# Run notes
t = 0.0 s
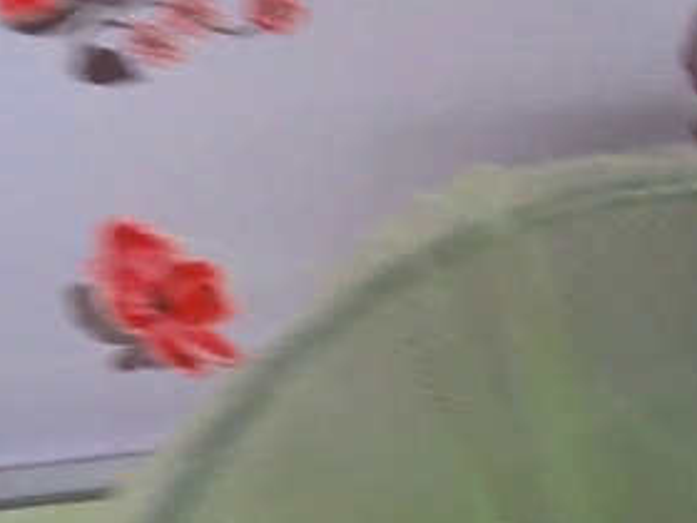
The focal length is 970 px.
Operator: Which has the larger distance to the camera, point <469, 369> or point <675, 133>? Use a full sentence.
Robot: When point <469, 369> and point <675, 133> are compared by camera distance, the farther is point <675, 133>.
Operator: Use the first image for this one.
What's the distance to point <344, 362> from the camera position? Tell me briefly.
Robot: Point <344, 362> lies at roughly 0.251 m from the camera.
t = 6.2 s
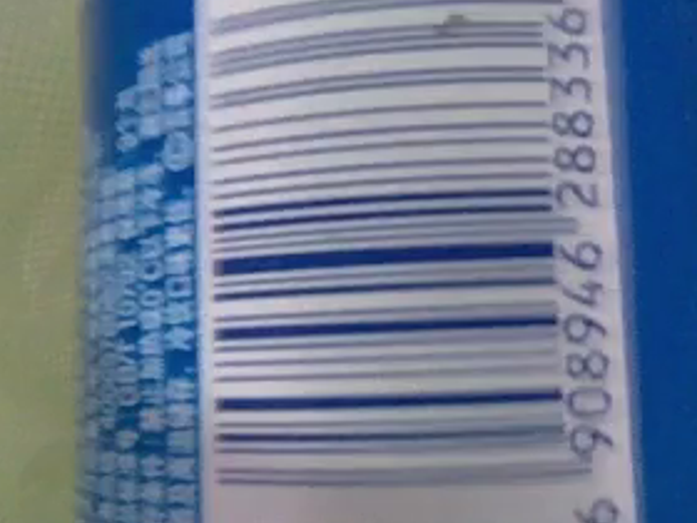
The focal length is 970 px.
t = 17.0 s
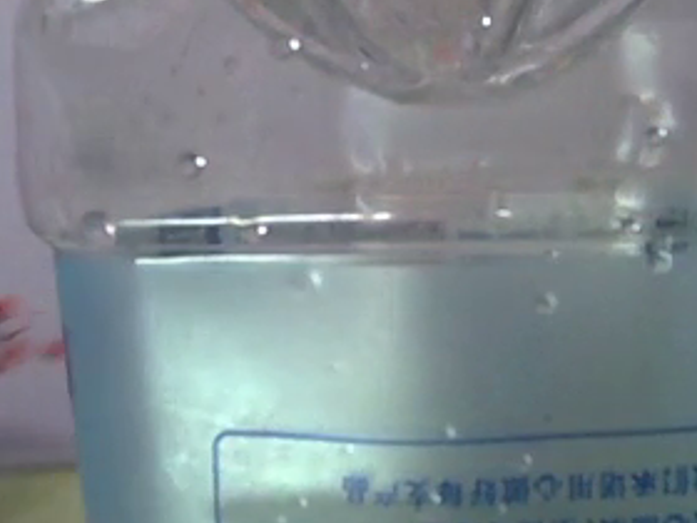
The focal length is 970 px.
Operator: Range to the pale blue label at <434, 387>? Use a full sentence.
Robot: The distance between the lens and the pale blue label at <434, 387> is 0.055 m.
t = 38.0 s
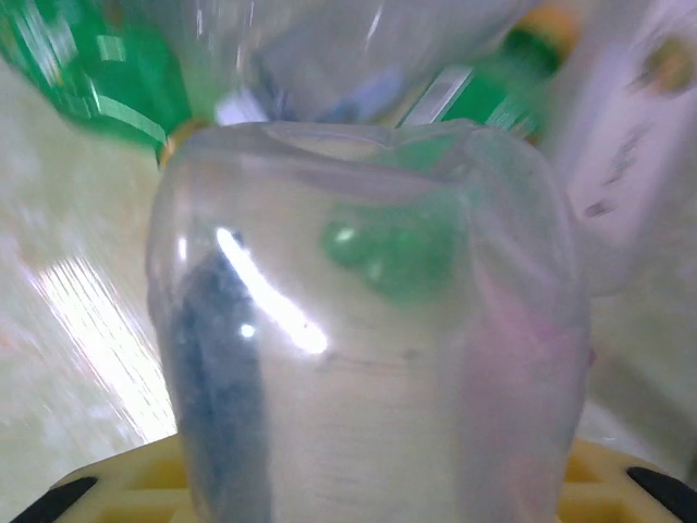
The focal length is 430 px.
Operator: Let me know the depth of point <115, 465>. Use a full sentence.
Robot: From the viewpoint of this photo, point <115, 465> is 0.067 m away.
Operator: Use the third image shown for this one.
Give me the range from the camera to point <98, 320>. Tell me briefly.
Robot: The distance between the lens and point <98, 320> is 0.063 m.
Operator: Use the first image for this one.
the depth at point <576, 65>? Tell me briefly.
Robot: The z-distance from the camera to point <576, 65> is 0.393 m.
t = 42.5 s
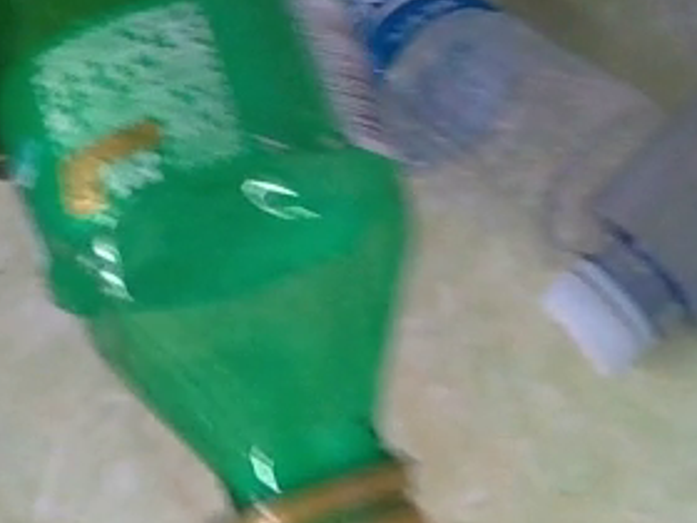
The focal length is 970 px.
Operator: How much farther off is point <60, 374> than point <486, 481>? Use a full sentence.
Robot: The depth offset of point <60, 374> relative to point <486, 481> is 0.093 m.
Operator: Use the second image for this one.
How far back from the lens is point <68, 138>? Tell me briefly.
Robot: The camera depth at point <68, 138> is 0.204 m.
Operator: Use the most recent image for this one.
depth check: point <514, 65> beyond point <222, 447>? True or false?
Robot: True.
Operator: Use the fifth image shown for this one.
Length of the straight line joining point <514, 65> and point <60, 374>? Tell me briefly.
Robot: The estimated distance from point <60, 374> to point <514, 65> is 0.216 m.
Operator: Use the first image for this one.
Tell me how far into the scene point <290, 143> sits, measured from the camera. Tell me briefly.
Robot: Along the camera's viewing axis, point <290, 143> is 0.433 m out.
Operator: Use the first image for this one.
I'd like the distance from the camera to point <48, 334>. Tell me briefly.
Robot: The camera depth at point <48, 334> is 0.539 m.
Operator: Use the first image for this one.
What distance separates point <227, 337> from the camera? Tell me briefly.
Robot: Point <227, 337> has a depth from the camera of 0.532 m.
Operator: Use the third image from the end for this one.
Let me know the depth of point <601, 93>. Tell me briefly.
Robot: The camera sees point <601, 93> at a depth of 0.059 m.
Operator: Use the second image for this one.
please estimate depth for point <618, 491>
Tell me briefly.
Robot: The camera sees point <618, 491> at a depth of 0.062 m.
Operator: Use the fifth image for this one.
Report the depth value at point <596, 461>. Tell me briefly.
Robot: The depth of point <596, 461> is 0.284 m.
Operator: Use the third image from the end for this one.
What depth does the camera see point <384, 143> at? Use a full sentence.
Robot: Seen from the camera, point <384, 143> lies at a depth of 0.060 m.
